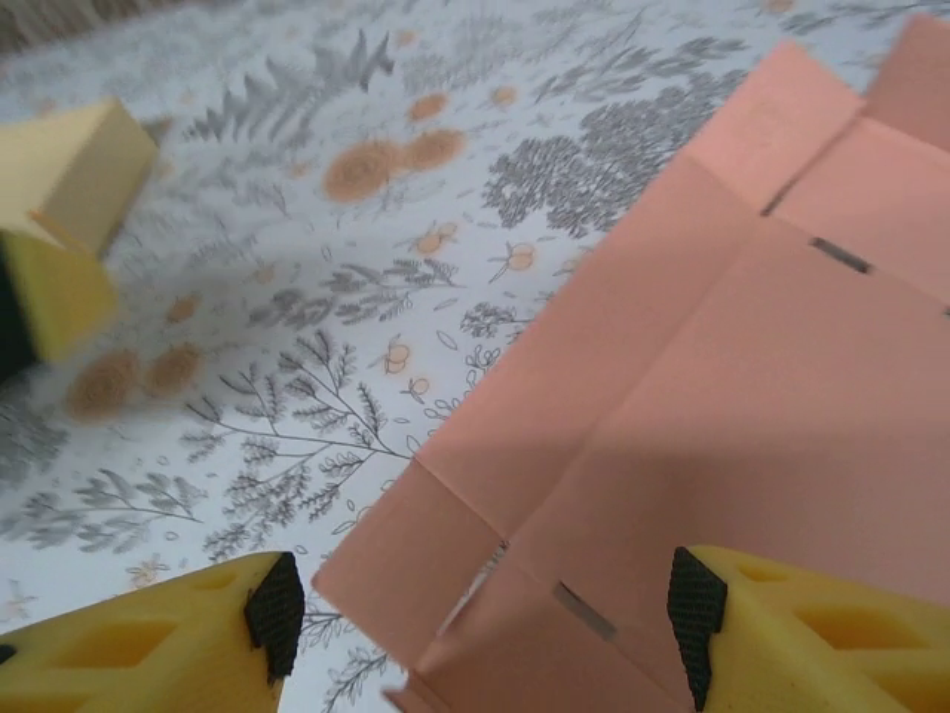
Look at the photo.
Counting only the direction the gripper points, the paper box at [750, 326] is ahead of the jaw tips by 96 mm.
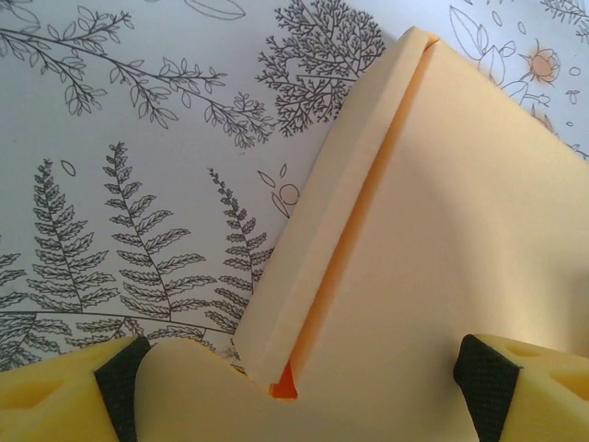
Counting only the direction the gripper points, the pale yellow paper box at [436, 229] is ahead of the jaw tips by 19 mm.
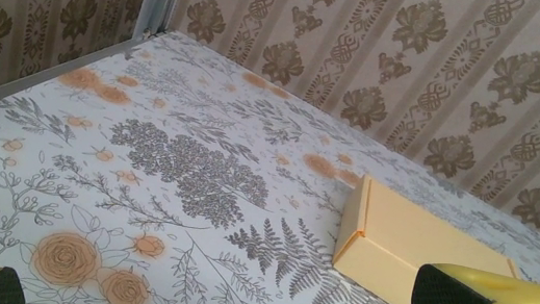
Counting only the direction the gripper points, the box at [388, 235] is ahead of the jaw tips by 191 mm.
